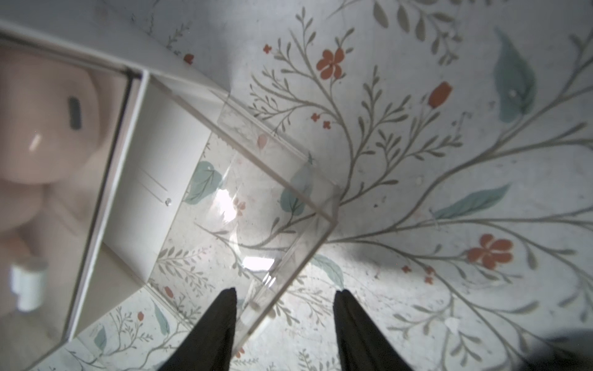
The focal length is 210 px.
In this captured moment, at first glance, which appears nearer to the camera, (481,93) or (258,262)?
(481,93)

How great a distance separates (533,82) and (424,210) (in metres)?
0.059

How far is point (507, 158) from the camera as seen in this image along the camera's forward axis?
0.085 m

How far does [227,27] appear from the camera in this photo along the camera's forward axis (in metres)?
0.108

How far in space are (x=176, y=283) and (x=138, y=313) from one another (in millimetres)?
60

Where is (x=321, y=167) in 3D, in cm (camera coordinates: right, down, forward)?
(1.7, -0.7, 10.8)

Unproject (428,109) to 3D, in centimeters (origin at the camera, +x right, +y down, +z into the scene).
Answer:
(6.1, -2.9, 9.0)

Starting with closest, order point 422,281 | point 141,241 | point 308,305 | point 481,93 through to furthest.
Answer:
1. point 481,93
2. point 422,281
3. point 308,305
4. point 141,241

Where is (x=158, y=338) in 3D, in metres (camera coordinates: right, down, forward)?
(-0.109, 0.123, 0.175)

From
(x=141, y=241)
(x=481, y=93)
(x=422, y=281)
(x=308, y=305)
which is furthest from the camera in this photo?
(x=141, y=241)

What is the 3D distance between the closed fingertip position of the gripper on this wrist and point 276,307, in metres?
0.045

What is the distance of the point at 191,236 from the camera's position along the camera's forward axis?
0.142m

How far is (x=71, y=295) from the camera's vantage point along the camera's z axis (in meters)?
0.102

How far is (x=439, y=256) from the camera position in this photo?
99mm

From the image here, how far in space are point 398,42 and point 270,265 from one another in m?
0.125

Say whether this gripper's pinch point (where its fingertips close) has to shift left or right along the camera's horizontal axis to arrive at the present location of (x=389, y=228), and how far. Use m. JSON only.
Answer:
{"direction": "right", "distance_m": 0.050}

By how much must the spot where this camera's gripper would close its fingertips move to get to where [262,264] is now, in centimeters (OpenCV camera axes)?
(-1.6, -0.3, 3.5)

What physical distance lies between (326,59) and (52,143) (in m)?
0.105

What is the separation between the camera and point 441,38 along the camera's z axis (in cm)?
8.4

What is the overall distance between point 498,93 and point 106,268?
24.7 cm

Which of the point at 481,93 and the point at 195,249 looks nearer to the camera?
the point at 481,93

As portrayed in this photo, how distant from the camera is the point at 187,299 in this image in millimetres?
155

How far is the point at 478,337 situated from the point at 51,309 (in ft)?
0.704

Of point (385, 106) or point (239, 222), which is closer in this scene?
point (385, 106)

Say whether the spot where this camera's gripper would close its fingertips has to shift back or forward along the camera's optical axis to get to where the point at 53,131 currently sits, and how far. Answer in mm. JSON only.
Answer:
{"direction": "back", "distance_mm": 36}

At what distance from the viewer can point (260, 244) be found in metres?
0.128

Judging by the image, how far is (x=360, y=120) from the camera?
0.098 metres
